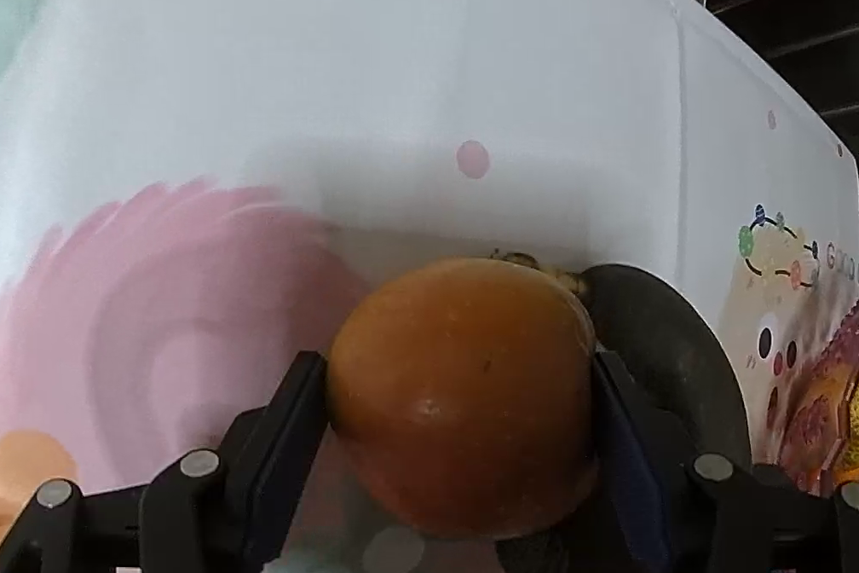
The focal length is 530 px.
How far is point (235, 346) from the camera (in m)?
0.13
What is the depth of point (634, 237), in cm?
20.4
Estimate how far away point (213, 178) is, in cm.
12.8
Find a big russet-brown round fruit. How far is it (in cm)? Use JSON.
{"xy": [459, 370], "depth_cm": 9.0}
